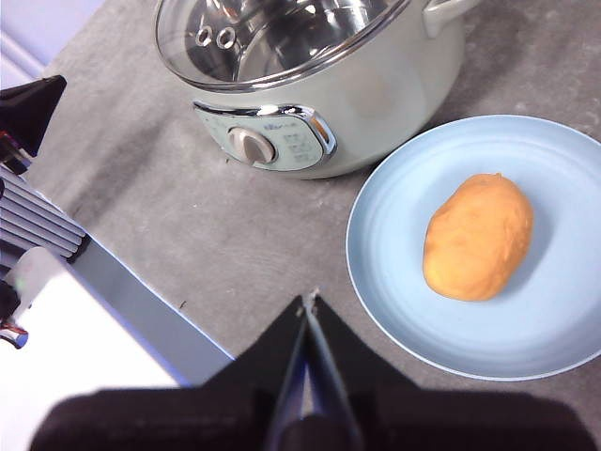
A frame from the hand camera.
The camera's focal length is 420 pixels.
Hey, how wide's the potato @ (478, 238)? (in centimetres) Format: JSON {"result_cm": 6.2}
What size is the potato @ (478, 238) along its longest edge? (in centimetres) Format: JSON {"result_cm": 8.7}
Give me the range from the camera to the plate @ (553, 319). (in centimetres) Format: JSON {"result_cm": 27.5}
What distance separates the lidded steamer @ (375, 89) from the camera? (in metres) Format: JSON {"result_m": 0.299}
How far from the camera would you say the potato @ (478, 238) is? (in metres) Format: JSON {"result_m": 0.264}
